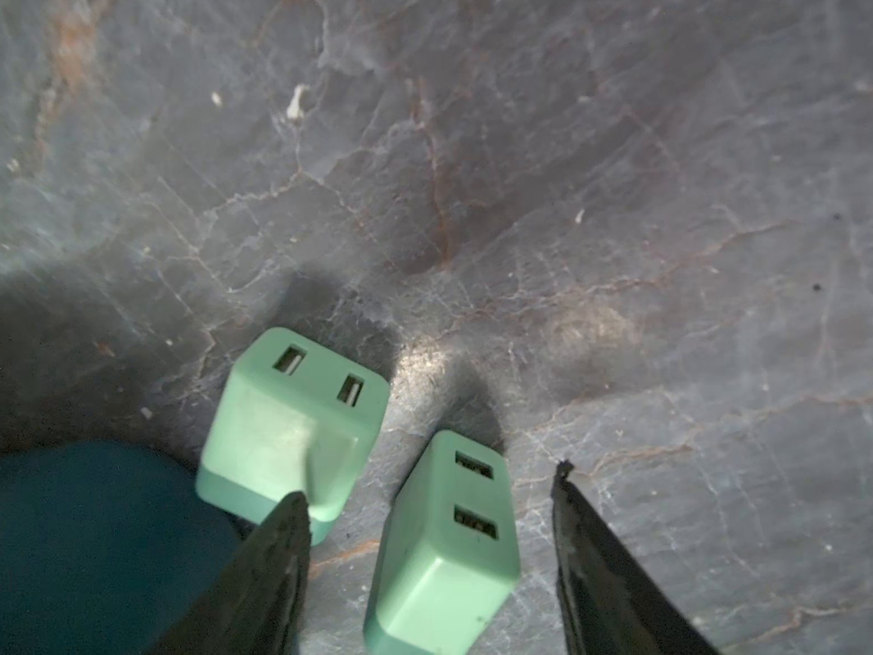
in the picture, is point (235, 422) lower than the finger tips No.
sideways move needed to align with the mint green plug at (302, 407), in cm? 3.1 cm to the left.
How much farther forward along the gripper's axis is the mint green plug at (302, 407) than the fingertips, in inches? ~0.4 in.
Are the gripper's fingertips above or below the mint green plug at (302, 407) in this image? Below.
